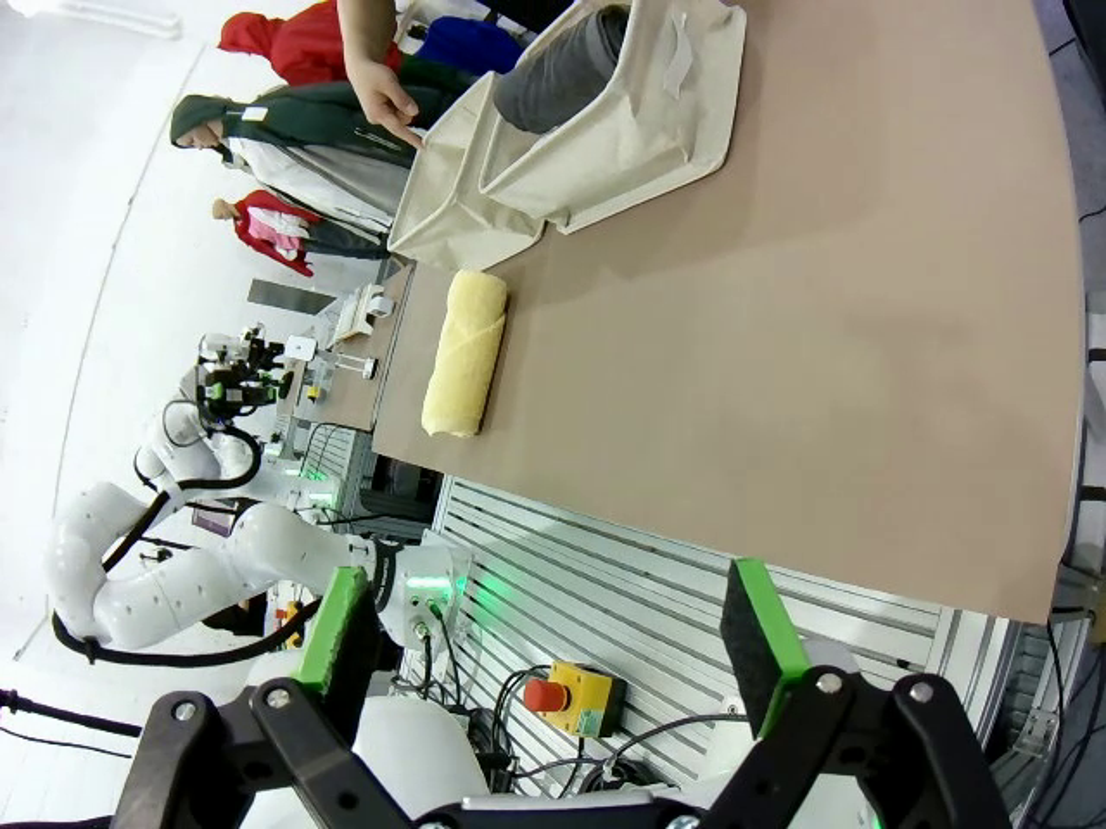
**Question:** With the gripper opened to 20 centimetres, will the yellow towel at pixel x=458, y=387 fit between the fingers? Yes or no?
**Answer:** yes

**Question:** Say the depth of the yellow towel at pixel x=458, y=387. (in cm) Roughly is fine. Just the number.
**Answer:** 78

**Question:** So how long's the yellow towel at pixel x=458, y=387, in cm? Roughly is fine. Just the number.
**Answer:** 21

